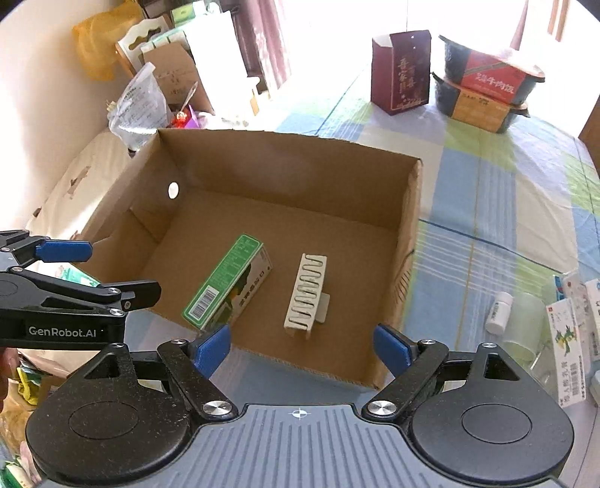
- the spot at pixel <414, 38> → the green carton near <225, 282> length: 0.48m
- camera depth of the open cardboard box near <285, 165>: 0.32m
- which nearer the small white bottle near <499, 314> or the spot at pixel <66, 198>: the small white bottle near <499, 314>
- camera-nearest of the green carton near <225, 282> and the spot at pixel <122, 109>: the green carton near <225, 282>
